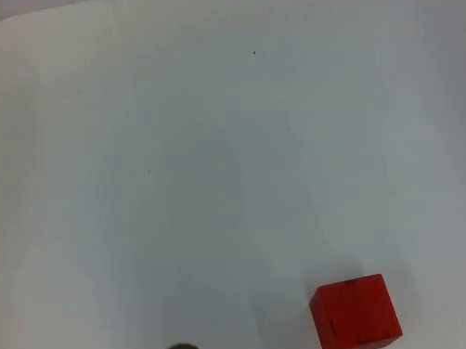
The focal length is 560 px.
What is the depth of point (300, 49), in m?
0.57
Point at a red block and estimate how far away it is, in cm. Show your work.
Location: (355, 316)
Endpoints: (316, 327), (392, 304)
Span in pixels = √((392 - 316)² + (327 - 304)²) = 79 px
Actual span ≈ 6.2 cm
Distance = focal length × actual span / span in pixels = 560 × 6.2 / 79 = 43.9 cm
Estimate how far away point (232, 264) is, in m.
0.48
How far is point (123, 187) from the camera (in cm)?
51.2
